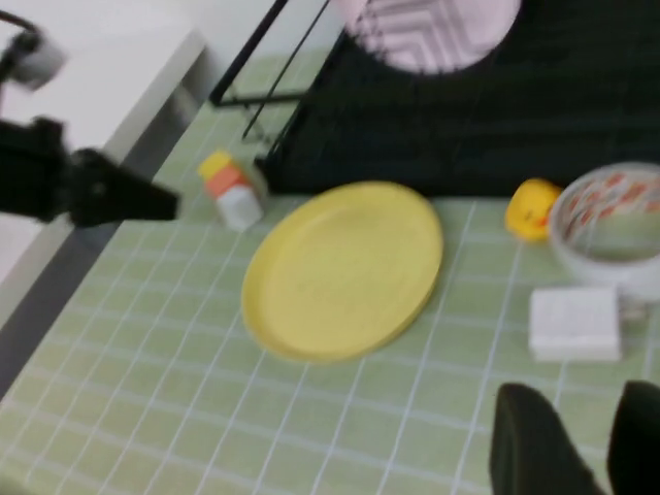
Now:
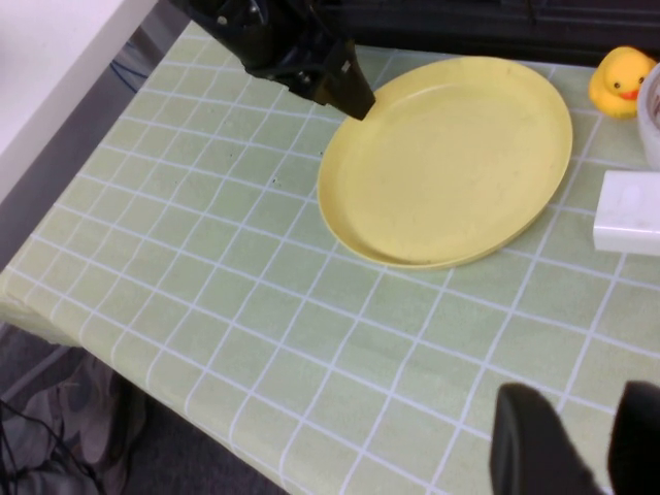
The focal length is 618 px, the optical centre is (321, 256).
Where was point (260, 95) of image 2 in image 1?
[218, 246]
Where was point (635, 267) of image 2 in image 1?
[575, 374]
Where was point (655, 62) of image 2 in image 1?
[562, 188]
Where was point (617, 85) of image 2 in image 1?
[529, 215]
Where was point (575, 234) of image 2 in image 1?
[518, 348]
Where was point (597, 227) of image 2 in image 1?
[534, 339]
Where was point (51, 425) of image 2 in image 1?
out of view
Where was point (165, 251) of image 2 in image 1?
[135, 406]
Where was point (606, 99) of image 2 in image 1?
[522, 228]
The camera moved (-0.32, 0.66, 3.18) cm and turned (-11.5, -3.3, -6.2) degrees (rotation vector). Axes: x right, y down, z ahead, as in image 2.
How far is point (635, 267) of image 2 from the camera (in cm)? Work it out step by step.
Match in image 1: (575, 374)
Lens distortion: small
Corrected for the turn = (575, 374) rotated by (11.5, 3.3, 6.2) degrees = (604, 279)
Parallax in x = 604 - 635 = -31 px
Pixels from centre = 604 - 321 = 283 px
Depth = (focal length · move right - pixels from centre · move ahead) / parallax = (618 · (-0.32) - 283 · 3.18) / (-31) = (-197.76 - 899.94) / (-31) = -1097.7 / (-31) = 35.4 cm
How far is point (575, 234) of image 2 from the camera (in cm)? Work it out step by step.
Match in image 1: (518, 348)
Lens distortion: small
Corrected for the turn = (518, 348) rotated by (11.5, 3.3, 6.2) degrees = (551, 247)
Parallax in x = 551 - 575 = -24 px
Pixels from centre = 551 - 321 = 230 px
Depth = (focal length · move right - pixels from centre · move ahead) / parallax = (618 · (-0.32) - 230 · 3.18) / (-24) = (-197.76 - 731.4) / (-24) = -929.16 / (-24) = 38.7 cm
